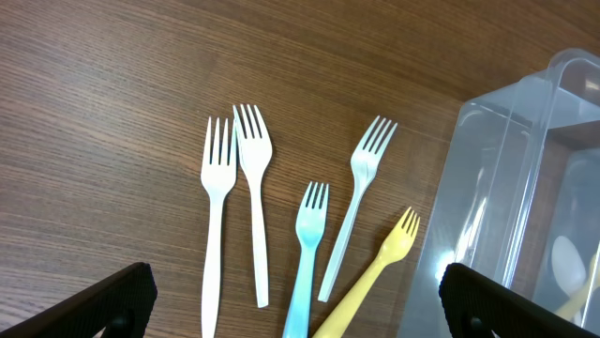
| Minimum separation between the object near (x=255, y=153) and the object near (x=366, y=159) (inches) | 1.7 |
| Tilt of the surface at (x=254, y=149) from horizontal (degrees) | 4 |
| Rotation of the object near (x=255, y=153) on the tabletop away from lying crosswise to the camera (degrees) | 83 |
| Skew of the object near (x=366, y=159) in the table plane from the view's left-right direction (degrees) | 66 |
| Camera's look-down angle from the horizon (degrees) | 76 |
